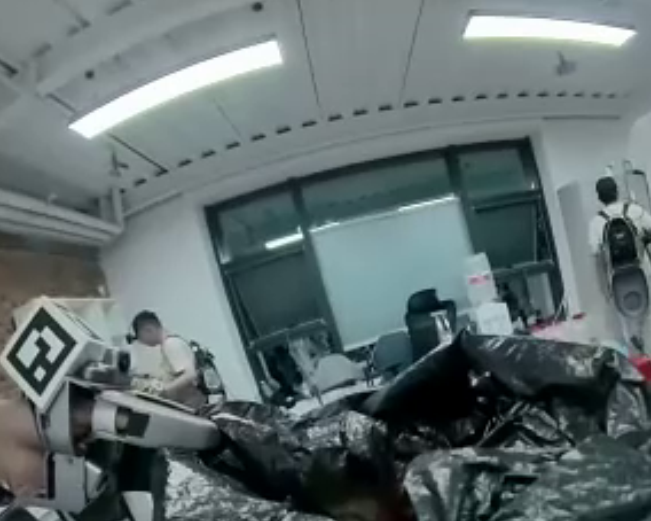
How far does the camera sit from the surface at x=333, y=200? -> 389 centimetres
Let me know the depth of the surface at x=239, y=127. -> 332 centimetres
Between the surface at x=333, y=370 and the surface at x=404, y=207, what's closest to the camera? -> The surface at x=333, y=370
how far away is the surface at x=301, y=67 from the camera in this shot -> 270 centimetres
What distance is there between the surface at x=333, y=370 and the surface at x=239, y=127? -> 234 centimetres
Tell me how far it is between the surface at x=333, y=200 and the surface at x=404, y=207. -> 75 centimetres
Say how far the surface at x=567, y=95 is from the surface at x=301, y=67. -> 288 centimetres
